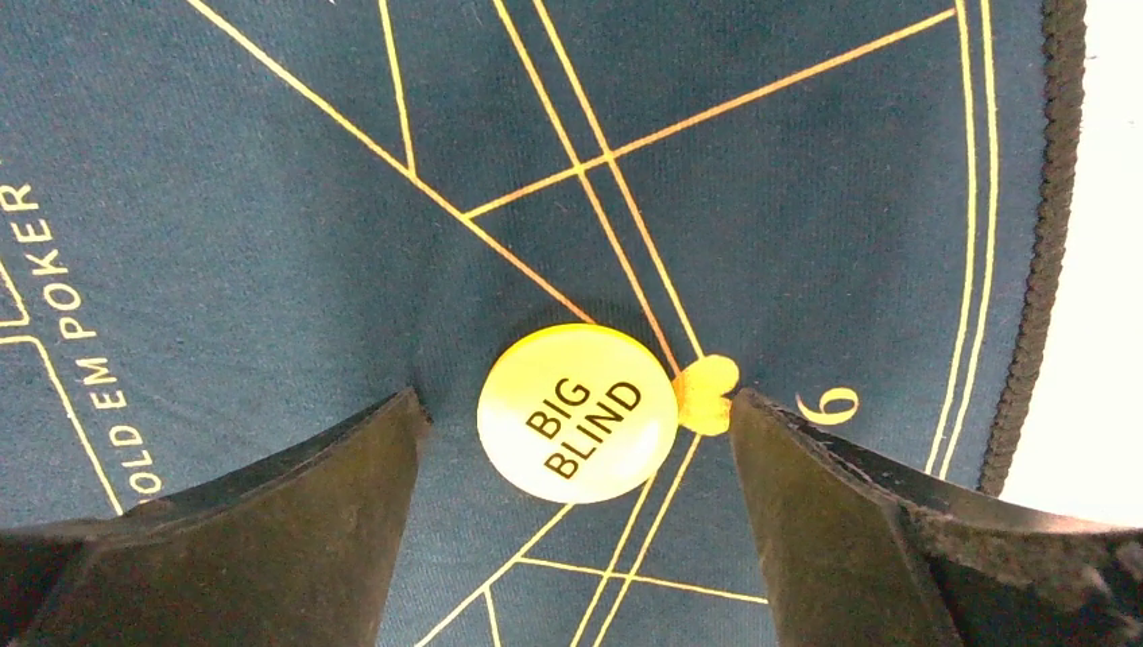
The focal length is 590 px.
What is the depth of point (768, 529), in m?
0.120
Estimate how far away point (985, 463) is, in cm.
16.1
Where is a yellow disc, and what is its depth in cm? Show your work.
Location: (577, 407)
Edges: (477, 413), (677, 413)
Apparent span = 677 - 477 = 200 px
True span ≈ 5.0 cm
Depth = focal length × true span / apparent span = 590 × 5.0 / 200 = 14.8 cm
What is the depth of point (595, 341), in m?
0.139
